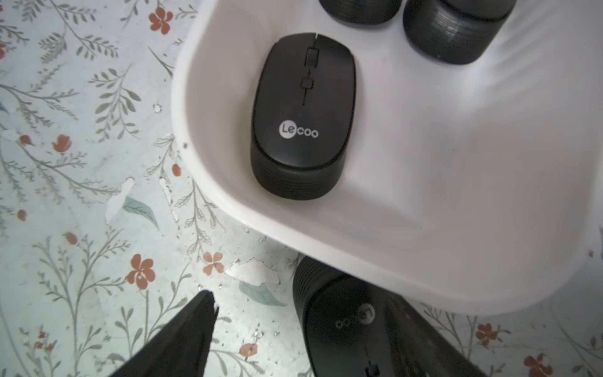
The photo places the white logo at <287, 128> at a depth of 11.2 centimetres.
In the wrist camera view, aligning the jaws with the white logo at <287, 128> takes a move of 0.7 centimetres to the left and 6.3 centimetres up.
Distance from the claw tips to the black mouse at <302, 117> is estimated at 8.7 centimetres.
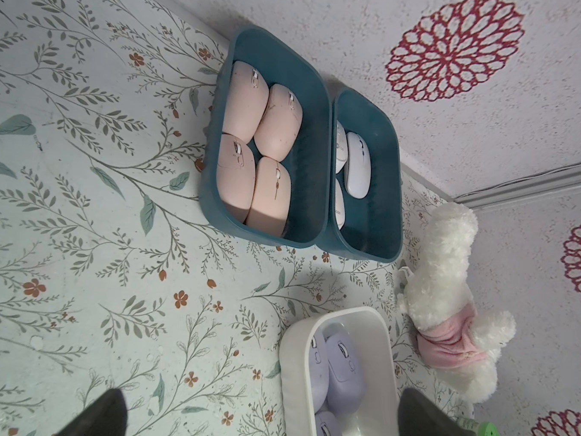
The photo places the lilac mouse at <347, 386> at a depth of 39.0 centimetres.
